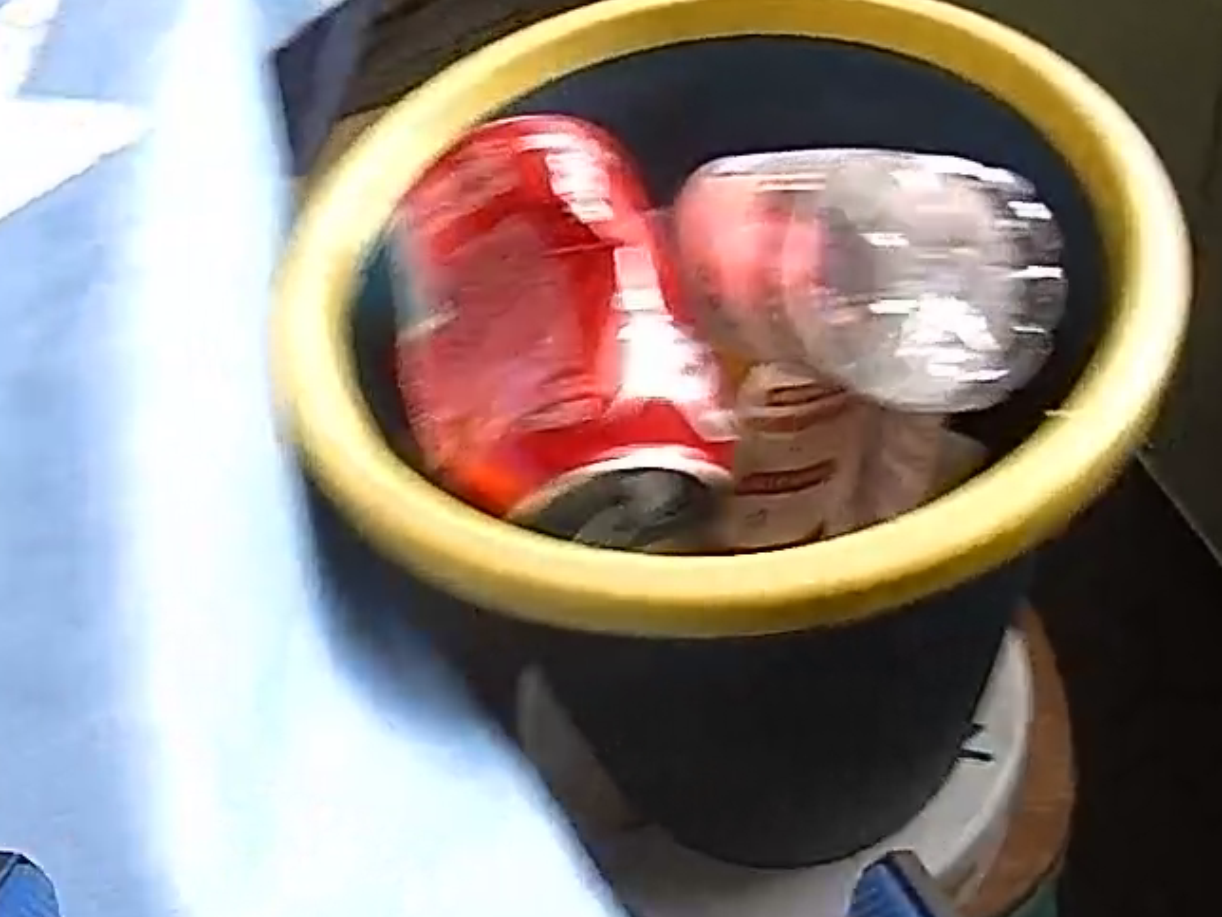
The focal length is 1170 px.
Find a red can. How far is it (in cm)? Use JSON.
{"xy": [560, 382], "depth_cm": 25.9}
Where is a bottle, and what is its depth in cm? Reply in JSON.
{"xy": [909, 280], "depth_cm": 24.1}
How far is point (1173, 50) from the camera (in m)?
0.56
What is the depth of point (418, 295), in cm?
29.3
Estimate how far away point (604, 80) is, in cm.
35.3
